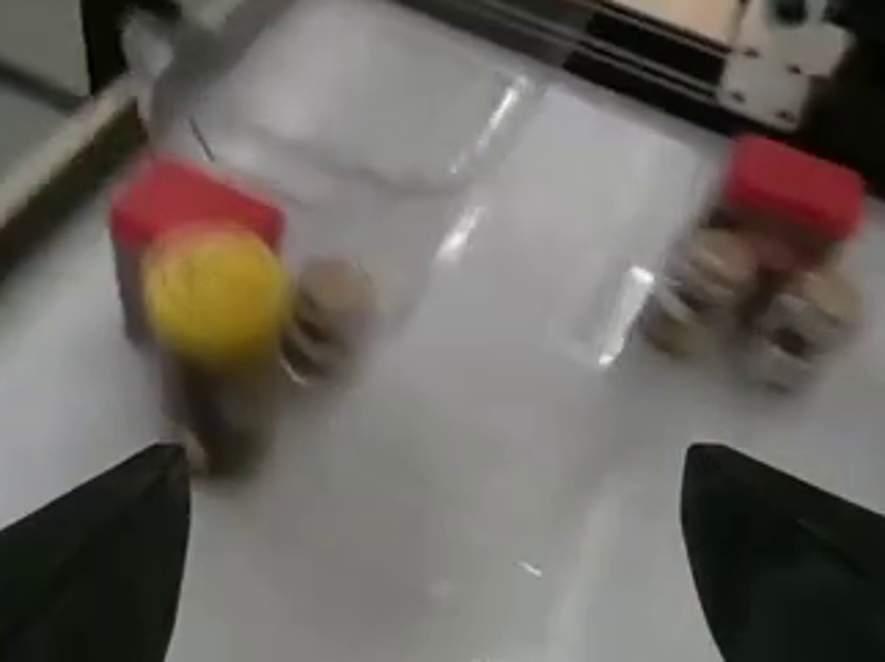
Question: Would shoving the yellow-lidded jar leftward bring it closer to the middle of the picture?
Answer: No

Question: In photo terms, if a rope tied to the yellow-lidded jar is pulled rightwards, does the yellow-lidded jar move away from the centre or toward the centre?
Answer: Toward the centre

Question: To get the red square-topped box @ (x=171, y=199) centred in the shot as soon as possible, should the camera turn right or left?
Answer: Left

